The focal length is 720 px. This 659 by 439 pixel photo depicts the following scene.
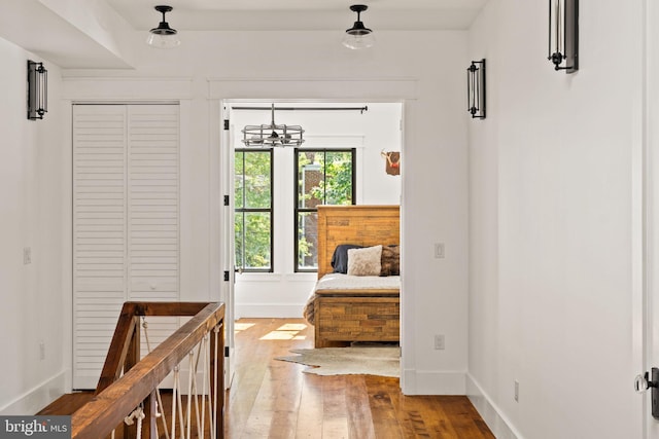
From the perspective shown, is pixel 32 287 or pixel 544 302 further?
pixel 32 287

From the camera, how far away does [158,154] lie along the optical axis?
5.25m

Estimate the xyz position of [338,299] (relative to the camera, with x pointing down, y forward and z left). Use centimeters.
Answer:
(78, 699, -9)

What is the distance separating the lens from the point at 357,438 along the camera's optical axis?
4.16 m

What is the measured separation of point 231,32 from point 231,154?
95 centimetres

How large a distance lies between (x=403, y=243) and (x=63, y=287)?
2.51m

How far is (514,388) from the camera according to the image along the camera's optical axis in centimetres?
385

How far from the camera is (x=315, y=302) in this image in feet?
23.0

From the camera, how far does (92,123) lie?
5.25m

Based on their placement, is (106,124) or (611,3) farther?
(106,124)

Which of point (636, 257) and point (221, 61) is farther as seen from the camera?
point (221, 61)

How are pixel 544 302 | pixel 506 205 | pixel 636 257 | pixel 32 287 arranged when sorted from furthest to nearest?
pixel 32 287
pixel 506 205
pixel 544 302
pixel 636 257

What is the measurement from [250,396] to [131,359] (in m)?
1.74

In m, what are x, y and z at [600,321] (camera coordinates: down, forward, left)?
(0.37, 2.58, -0.98)

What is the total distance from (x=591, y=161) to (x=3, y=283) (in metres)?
3.43

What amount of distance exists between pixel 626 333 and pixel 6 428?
1.95 meters

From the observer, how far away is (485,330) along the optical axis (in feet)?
15.2

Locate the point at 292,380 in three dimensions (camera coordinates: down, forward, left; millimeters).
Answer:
(1278, 5660, 289)

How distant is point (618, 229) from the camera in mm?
2404

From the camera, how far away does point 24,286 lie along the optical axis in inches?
182

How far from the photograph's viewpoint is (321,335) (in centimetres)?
700

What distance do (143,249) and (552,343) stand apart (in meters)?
3.17

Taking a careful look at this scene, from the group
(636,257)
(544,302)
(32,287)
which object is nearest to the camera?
(636,257)
